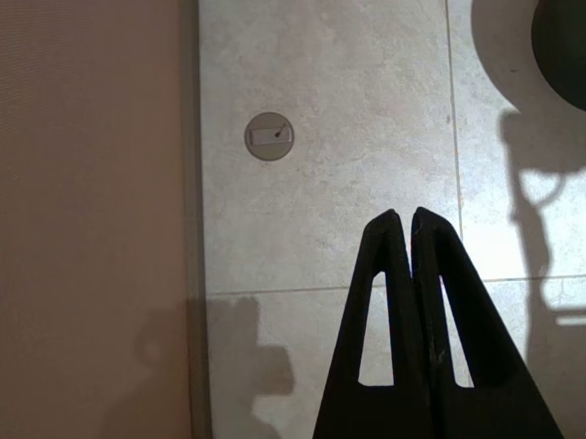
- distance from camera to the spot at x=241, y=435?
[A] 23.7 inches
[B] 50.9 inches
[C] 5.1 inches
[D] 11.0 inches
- [A]
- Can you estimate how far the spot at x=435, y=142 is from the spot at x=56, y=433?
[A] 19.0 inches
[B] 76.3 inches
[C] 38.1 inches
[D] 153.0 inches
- [A]
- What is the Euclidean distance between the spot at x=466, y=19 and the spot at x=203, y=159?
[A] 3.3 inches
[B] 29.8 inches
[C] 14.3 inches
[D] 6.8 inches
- [C]
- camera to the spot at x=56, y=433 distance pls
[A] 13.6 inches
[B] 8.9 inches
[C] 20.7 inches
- [A]
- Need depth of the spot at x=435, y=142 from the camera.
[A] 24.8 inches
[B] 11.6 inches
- [A]
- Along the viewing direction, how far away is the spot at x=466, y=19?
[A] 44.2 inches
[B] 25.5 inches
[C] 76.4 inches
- [B]
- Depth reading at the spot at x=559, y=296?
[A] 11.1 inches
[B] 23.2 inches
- [B]
